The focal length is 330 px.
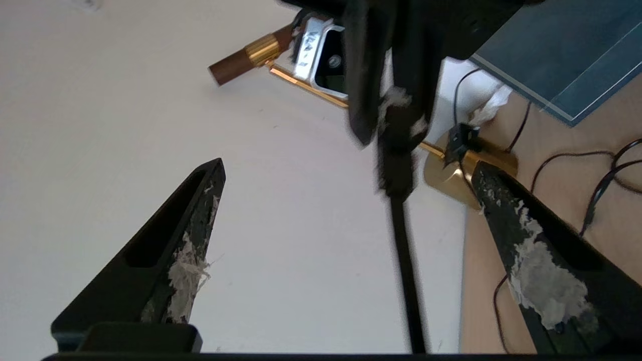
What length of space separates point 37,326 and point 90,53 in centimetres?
38.6

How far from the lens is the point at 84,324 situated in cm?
6.2

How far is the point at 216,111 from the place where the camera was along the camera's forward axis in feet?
1.700

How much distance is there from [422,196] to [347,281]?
0.218 meters

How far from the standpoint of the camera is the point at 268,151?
0.518 m

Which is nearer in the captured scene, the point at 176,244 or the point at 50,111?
the point at 176,244

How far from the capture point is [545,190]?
45.6cm

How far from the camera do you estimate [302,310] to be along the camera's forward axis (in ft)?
1.413

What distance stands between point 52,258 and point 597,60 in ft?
2.263

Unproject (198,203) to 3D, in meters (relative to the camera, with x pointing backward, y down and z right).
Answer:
(-0.098, 0.005, -0.037)

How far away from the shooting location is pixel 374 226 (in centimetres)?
52.5

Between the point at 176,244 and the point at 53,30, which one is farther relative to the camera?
the point at 53,30

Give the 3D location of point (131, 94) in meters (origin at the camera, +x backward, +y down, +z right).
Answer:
(-0.485, -0.137, -0.286)

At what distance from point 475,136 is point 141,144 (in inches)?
19.91

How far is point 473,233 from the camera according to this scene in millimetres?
557

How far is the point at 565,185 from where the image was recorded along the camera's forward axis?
429 millimetres

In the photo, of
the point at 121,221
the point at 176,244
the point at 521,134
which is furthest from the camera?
the point at 521,134

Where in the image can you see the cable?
[404, 261]
